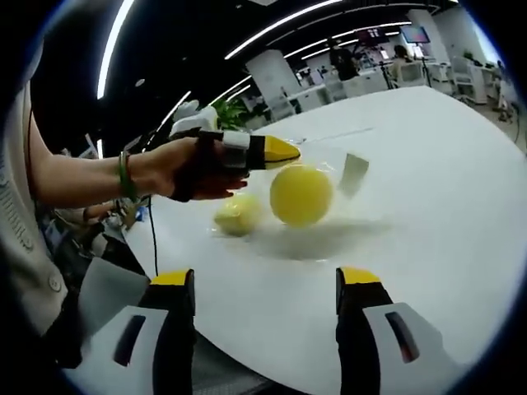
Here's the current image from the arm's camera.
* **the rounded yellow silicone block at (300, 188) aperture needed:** 7.9 centimeters
